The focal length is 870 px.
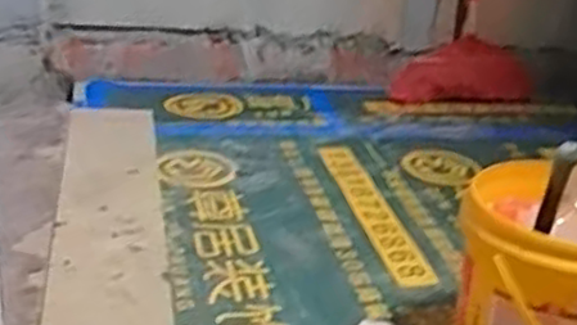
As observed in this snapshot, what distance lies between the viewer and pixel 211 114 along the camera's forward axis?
189.2 cm

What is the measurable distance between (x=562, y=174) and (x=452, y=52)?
117.0 centimetres

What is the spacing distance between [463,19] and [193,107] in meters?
0.703

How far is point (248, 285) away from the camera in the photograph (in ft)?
4.047

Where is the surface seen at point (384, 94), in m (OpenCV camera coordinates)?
(0.230, -0.160, 2.069)

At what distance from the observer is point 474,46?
6.805 ft

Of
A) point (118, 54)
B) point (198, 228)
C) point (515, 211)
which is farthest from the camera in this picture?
point (118, 54)

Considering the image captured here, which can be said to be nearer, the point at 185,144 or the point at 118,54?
the point at 185,144

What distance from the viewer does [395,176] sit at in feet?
5.448

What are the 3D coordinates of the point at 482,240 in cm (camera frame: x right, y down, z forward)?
(21.4, 8.6, 94.3)

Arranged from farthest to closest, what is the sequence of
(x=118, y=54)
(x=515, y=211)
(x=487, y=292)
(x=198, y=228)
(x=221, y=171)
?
(x=118, y=54) > (x=221, y=171) > (x=198, y=228) > (x=515, y=211) > (x=487, y=292)

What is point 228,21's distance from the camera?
81.01 inches

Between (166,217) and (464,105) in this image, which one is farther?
(464,105)

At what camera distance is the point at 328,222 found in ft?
4.760

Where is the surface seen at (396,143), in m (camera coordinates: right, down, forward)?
(0.232, -0.040, 1.859)

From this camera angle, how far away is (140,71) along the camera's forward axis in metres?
2.058

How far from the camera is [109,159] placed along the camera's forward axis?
1.596m

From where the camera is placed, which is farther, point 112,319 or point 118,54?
point 118,54

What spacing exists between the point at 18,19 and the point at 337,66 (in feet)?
2.436

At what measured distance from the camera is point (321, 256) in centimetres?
135.7

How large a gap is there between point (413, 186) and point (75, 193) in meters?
0.614

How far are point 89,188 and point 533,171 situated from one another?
766 mm

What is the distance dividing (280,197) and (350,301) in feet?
1.095
